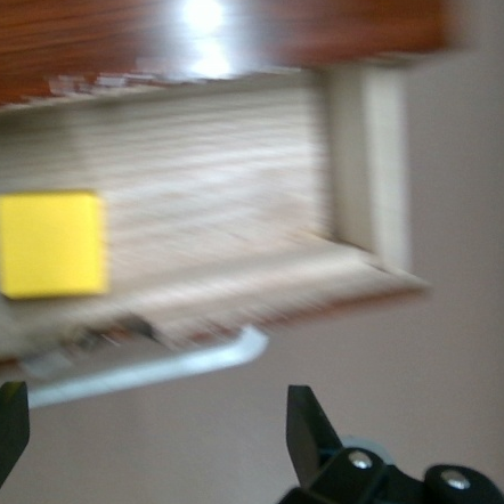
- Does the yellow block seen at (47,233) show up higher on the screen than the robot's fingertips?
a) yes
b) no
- a
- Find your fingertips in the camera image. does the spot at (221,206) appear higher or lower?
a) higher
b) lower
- a
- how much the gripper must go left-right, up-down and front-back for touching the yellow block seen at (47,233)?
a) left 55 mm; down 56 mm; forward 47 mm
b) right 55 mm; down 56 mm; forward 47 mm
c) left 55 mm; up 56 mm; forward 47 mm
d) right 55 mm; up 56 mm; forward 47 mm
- c
